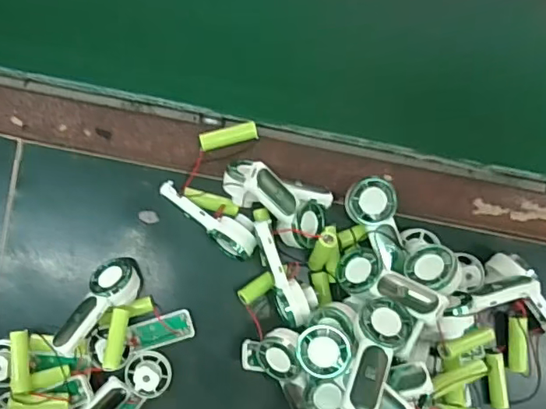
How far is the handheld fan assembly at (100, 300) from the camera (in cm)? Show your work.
Opposite edges: (53, 339), (139, 267)
Actual span ≈ 9.5 cm
Span in the image = sqrt((139 - 53)^2 + (339 - 267)^2) = 112 px
Focal length ≈ 520 px
Distance from the camera = focal length * actual span / span in the image = 520 * 9.5 / 112 = 44.1 cm
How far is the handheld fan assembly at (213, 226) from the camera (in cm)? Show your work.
Opposite edges: (165, 181), (251, 257)
Actual span ≈ 9.9 cm
Span in the image = sqrt((251 - 165)^2 + (257 - 181)^2) = 115 px
Distance from the camera = focal length * actual span / span in the image = 520 * 9.9 / 115 = 44.8 cm
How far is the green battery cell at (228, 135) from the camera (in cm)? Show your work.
Opposite edges: (199, 144), (257, 129)
Actual span ≈ 5.3 cm
Span in the image = sqrt((257 - 199)^2 + (144 - 129)^2) = 60 px
Distance from the camera = focal length * actual span / span in the image = 520 * 5.3 / 60 = 45.9 cm
